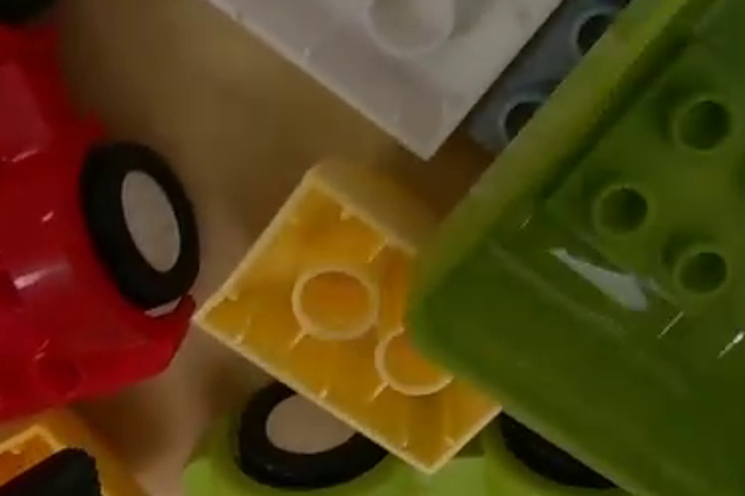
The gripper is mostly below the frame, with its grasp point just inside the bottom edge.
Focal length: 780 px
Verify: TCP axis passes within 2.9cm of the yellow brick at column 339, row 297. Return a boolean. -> true
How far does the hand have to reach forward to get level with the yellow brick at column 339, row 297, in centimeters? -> 3.1
